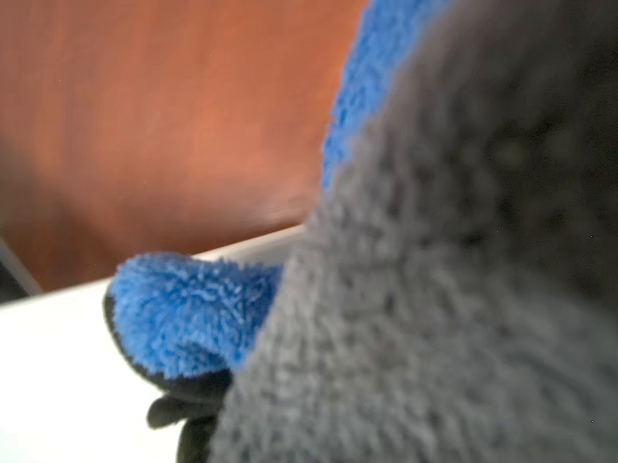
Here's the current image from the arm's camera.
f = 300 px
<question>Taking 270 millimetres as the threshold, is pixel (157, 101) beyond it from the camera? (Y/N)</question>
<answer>N</answer>
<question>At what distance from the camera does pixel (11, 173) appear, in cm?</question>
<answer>23.1</answer>
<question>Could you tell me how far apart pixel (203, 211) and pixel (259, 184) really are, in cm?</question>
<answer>3.5</answer>
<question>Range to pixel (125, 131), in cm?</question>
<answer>16.2</answer>
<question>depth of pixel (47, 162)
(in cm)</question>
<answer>20.5</answer>
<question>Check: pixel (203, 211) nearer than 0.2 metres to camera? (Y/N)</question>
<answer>Y</answer>
